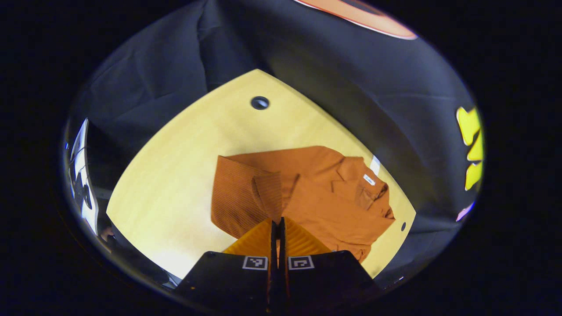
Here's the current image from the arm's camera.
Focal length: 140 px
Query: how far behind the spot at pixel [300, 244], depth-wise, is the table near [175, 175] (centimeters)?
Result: 16.5
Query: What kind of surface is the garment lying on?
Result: It is lying on a pale, light-wood-coloured tabletop.
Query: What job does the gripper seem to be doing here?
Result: Handling or folding a garment
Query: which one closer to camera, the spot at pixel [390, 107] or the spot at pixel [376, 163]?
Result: spot at pixel [390, 107]
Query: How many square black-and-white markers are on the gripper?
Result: Two
